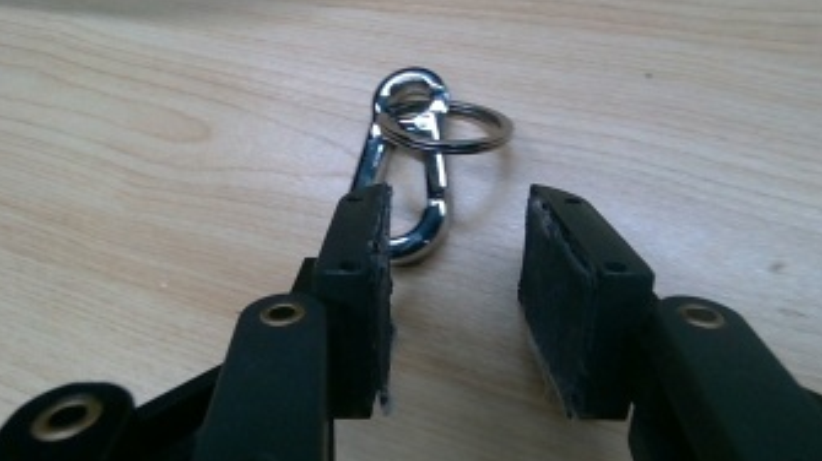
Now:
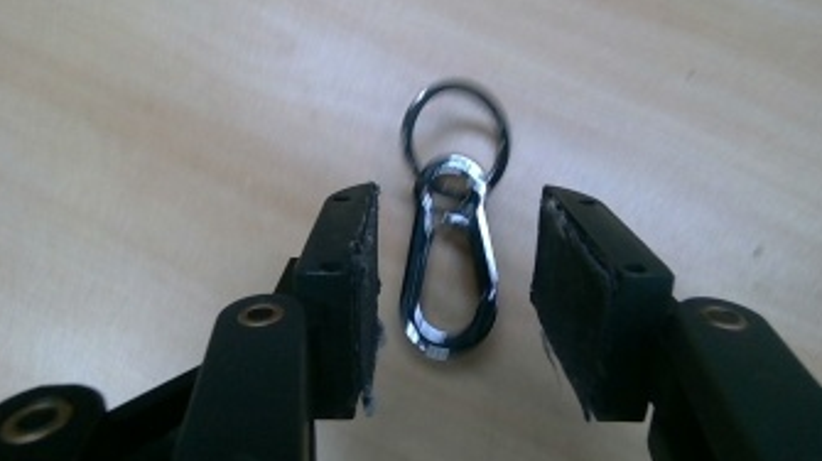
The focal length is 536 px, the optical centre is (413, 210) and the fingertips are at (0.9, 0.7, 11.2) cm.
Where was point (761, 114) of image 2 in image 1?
[742, 105]
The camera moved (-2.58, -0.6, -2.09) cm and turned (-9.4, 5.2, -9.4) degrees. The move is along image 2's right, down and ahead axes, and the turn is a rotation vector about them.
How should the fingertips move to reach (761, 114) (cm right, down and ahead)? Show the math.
Same point in image 1: (742, 105)
Lens distortion: small
With the camera's turn undone = (742, 105) rotated by (9.4, -5.2, 9.4) degrees = (709, 70)
Shift in x = 709 − 761 = -52 px
Pixels from centre = 709 − 413 = 296 px
Depth = (focal length × move right − pixels from centre × move ahead) ÷ shift = (536 × (-2.58) − 296 × (-2.09)) ÷ (-52) = (-1382.88 − (-618.64)) ÷ (-52) = -764.24 ÷ (-52) = 14.7 cm
Right of the camera = (x − centre x) × depth ÷ focal length = (761 − 413) × 14.7 ÷ 536 = 9.5 cm
Down from the camera = (y − centre y) × depth ÷ focal length = (114 − 210) × 14.7 ÷ 536 = -2.6 cm
Offset = (right, down, depth) − fingertips = (9.5, -2.6, 14.7) − (0.9, 0.7, 11.2) = (8.6, -3.3, 3.5) cm
Between the fingers? no
